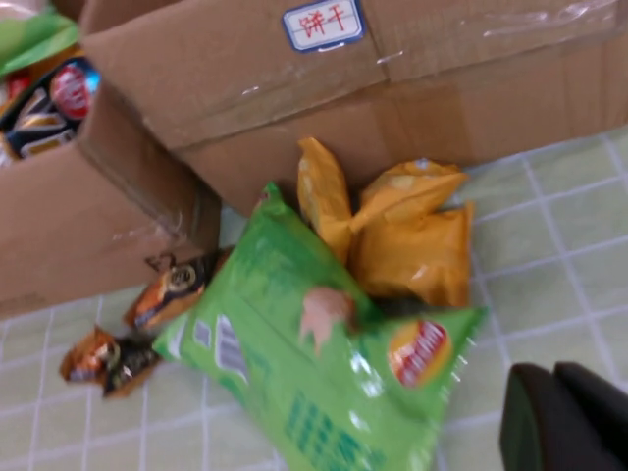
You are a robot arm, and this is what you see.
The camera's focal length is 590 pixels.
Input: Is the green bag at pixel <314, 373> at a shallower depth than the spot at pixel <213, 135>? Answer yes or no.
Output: Yes.
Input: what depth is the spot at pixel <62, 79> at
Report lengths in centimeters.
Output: 37.1 centimeters.
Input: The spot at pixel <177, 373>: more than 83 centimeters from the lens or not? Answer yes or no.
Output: No.
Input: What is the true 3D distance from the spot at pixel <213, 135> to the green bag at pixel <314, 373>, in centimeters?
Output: 16.2 centimeters.
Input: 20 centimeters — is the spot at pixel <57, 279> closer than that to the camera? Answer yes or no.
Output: No.
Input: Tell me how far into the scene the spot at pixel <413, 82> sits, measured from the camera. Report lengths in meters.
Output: 0.336 meters.
